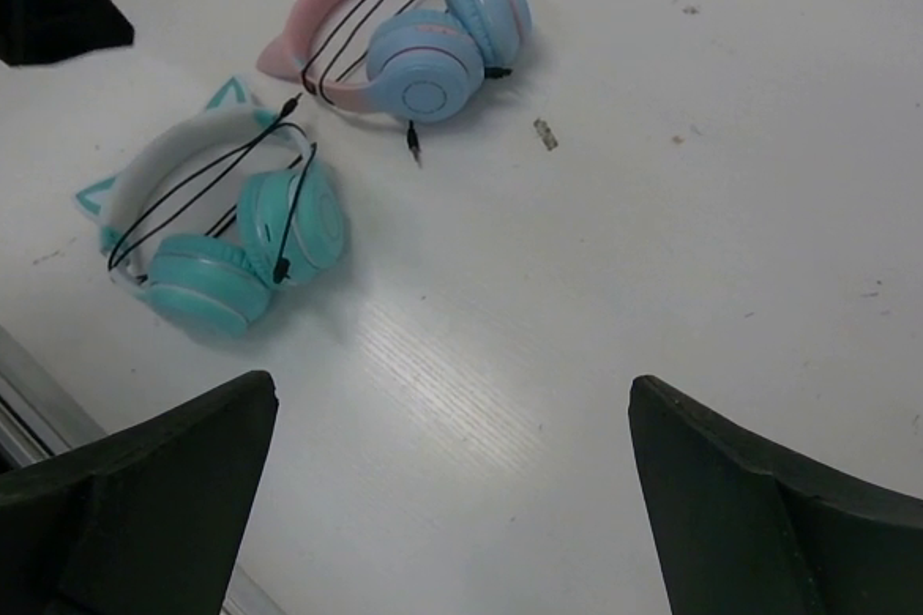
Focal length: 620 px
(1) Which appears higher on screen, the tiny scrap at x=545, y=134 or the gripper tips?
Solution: The tiny scrap at x=545, y=134.
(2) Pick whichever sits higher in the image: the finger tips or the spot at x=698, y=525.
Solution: The finger tips.
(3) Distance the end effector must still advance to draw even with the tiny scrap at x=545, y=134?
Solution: Roughly 0.340 m.
